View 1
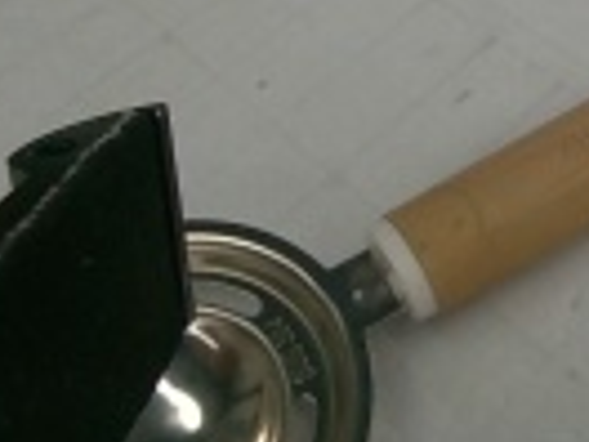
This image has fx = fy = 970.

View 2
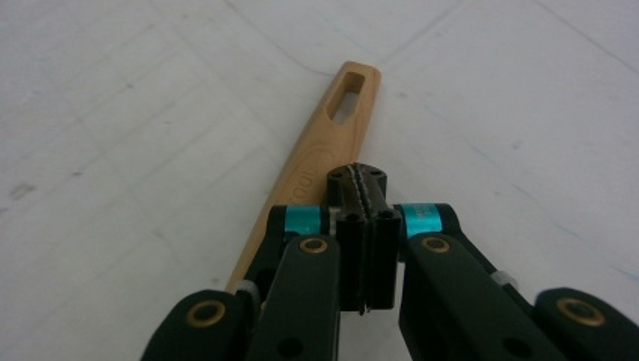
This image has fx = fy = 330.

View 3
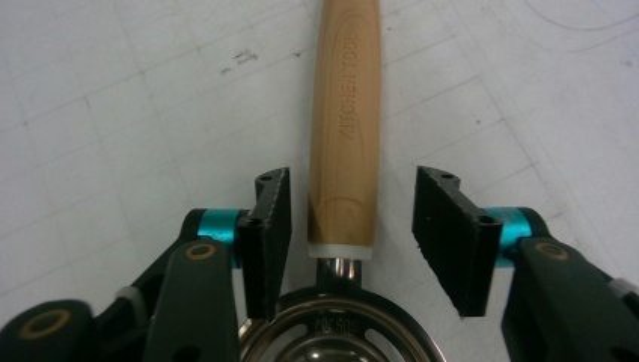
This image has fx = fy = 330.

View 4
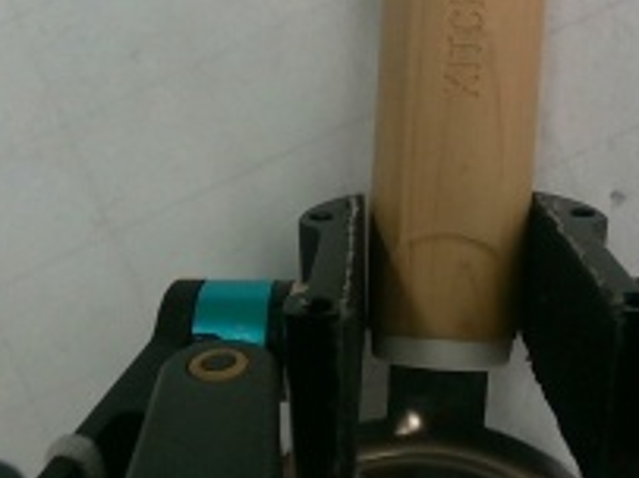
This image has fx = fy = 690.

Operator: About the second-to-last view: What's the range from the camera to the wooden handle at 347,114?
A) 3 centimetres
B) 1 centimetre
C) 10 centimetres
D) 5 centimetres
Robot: C) 10 centimetres
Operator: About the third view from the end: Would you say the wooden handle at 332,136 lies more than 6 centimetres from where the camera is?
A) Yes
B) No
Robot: A) Yes
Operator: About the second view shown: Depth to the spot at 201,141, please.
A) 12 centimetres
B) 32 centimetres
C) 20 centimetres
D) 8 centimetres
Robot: A) 12 centimetres
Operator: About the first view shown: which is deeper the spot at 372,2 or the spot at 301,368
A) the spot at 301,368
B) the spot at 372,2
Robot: B) the spot at 372,2
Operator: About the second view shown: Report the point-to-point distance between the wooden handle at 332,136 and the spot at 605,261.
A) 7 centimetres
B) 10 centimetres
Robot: B) 10 centimetres
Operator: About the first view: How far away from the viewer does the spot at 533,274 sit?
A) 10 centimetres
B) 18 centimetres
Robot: B) 18 centimetres
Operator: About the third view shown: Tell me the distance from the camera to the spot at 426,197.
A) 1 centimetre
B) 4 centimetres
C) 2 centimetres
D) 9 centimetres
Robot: D) 9 centimetres
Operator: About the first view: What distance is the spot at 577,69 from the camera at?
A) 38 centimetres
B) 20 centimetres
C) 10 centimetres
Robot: B) 20 centimetres
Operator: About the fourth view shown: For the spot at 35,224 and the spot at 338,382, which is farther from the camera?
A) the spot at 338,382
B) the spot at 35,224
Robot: B) the spot at 35,224
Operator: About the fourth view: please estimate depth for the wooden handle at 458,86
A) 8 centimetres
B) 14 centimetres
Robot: A) 8 centimetres
